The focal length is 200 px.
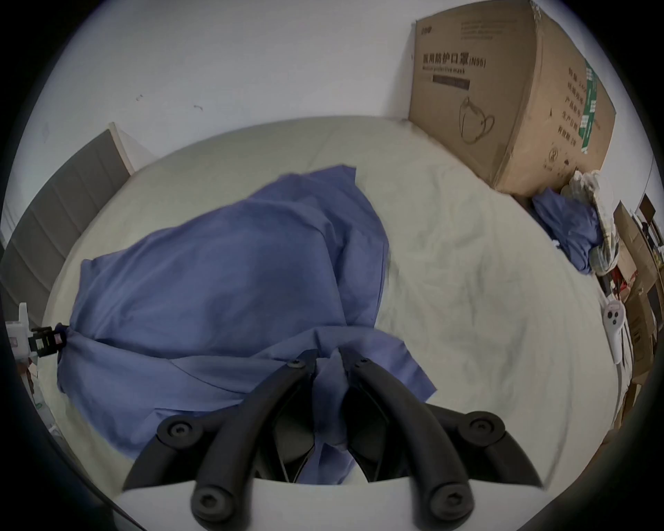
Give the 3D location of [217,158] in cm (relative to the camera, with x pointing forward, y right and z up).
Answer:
(42.2, -31.2, 29.1)

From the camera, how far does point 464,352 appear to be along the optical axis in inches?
5.25

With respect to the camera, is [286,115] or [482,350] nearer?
[482,350]

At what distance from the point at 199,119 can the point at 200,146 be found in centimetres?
20.3

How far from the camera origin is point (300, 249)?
182mm

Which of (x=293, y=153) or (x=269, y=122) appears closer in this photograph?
(x=293, y=153)

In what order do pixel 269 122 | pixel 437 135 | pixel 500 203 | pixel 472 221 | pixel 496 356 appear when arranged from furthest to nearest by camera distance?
pixel 269 122 → pixel 437 135 → pixel 500 203 → pixel 472 221 → pixel 496 356

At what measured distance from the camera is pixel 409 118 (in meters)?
0.659

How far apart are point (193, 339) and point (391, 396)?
0.576 feet

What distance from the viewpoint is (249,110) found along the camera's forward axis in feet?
2.033

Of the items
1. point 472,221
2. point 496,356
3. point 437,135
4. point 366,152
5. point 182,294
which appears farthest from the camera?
point 437,135

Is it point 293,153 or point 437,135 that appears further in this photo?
point 437,135

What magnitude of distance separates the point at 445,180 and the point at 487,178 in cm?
14.4

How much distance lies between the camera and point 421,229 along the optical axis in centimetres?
22.2

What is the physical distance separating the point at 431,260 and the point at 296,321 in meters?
0.150

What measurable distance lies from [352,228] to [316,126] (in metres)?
0.545

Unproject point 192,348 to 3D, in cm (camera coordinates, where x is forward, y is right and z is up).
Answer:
(14.2, -12.9, -7.6)

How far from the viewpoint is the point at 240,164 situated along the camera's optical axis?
36.8 centimetres

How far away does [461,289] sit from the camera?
0.558ft

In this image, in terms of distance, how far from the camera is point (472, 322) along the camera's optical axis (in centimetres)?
14.8

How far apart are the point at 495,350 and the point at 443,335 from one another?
6.0cm

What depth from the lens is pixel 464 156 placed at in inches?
15.27

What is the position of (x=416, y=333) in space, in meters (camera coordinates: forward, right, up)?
(0.148, 0.070, -0.056)
